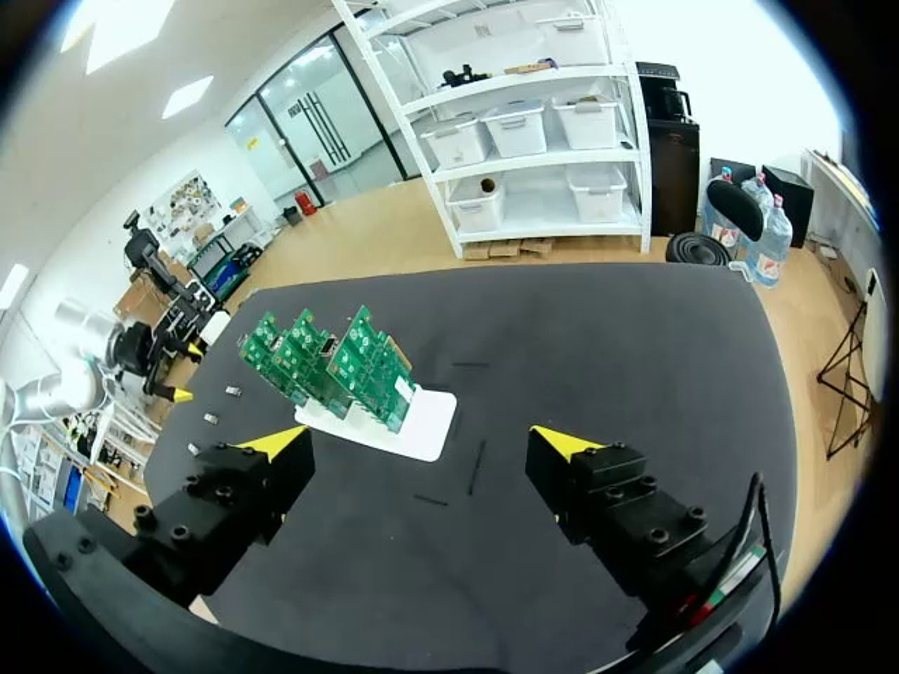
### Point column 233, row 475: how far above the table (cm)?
23.1

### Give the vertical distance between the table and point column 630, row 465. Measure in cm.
18.8

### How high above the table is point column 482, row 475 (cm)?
0.0

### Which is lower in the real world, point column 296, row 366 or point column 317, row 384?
point column 317, row 384

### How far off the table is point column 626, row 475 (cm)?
18.6

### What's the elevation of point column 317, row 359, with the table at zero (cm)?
10.3

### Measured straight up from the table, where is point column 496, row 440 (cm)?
0.0

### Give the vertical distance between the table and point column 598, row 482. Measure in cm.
19.0

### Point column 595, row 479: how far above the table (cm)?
19.2

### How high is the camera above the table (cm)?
27.6

